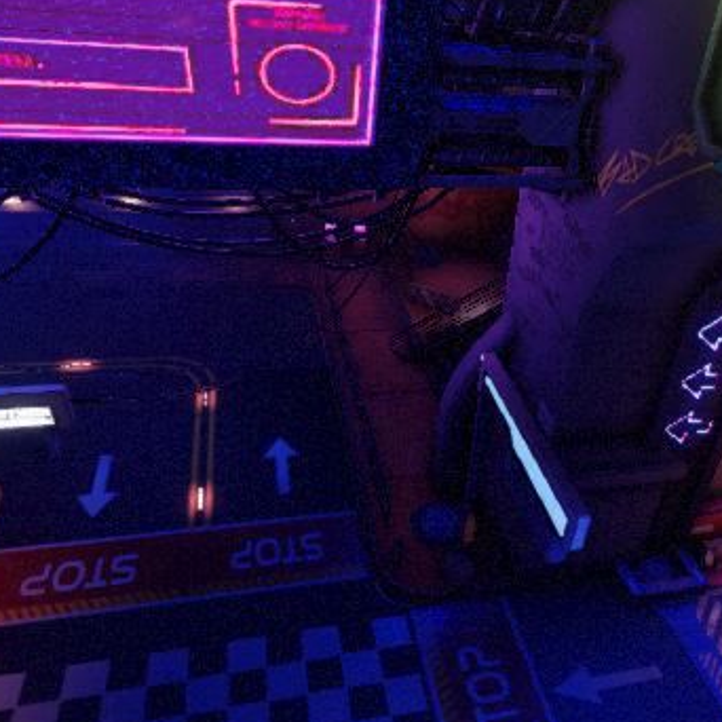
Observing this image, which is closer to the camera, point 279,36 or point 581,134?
point 279,36

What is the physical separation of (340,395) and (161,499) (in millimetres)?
7735

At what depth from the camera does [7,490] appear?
21.9 m

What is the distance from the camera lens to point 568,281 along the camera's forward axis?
1511 centimetres

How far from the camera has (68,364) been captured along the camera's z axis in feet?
92.5

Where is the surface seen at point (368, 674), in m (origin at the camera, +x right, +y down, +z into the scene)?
(0.24, 7.76, 16.15)

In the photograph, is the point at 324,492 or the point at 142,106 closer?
the point at 142,106

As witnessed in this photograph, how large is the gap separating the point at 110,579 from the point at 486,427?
1136 centimetres

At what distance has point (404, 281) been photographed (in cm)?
3407

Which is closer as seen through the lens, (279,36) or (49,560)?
(279,36)

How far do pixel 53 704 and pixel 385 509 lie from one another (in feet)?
31.3

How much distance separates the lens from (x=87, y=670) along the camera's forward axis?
1647 cm

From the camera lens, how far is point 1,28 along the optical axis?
10.5 metres

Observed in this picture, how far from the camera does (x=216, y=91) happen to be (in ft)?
37.7

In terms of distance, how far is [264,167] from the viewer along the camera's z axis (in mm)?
12583

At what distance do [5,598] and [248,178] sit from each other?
1313cm

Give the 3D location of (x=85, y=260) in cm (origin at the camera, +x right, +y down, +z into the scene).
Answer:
(-1338, -478, 3617)

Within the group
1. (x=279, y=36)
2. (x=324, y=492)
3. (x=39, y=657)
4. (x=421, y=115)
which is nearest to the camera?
(x=279, y=36)

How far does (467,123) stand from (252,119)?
396 centimetres

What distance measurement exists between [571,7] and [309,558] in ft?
49.1

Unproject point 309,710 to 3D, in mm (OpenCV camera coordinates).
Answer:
(-1143, 8185, 15394)

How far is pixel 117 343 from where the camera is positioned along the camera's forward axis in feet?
97.4

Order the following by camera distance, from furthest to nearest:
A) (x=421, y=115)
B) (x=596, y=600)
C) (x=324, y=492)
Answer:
(x=324, y=492), (x=596, y=600), (x=421, y=115)
